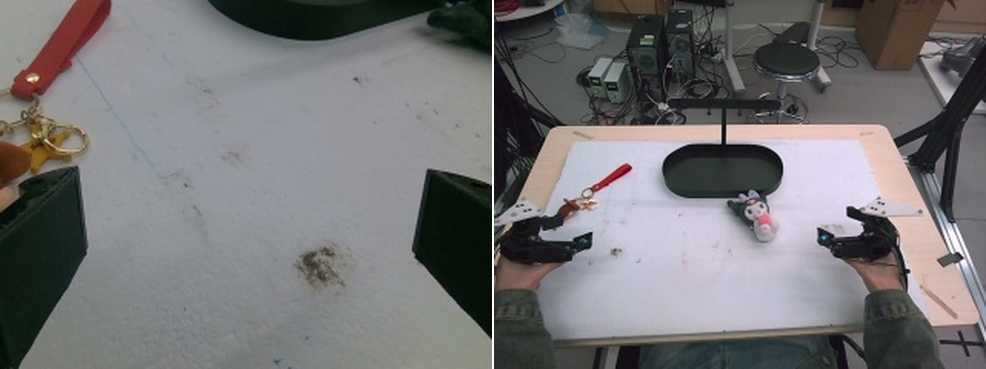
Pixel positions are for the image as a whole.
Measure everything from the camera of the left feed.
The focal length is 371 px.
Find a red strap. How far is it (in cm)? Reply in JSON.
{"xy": [57, 46], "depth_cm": 23.5}
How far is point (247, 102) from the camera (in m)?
0.242
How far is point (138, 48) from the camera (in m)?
0.261
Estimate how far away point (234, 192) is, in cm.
19.5
